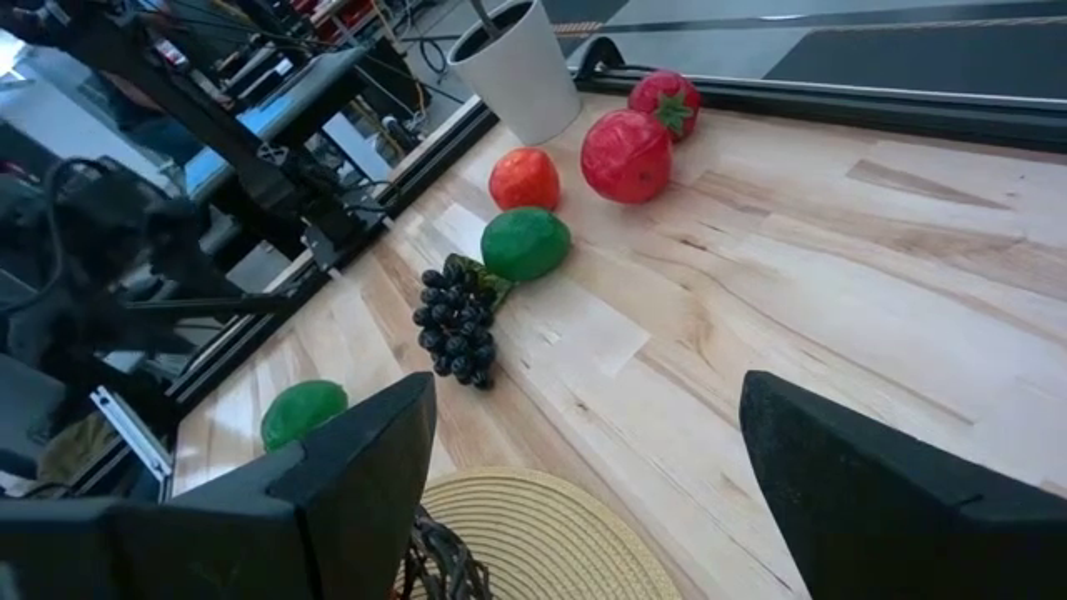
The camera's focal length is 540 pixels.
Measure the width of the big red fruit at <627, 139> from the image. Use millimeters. 78 millimeters
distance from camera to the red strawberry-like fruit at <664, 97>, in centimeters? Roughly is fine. 49 centimeters
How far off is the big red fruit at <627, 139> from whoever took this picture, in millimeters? 458 millimeters
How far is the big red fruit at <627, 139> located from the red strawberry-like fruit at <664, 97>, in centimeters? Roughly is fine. 7 centimeters
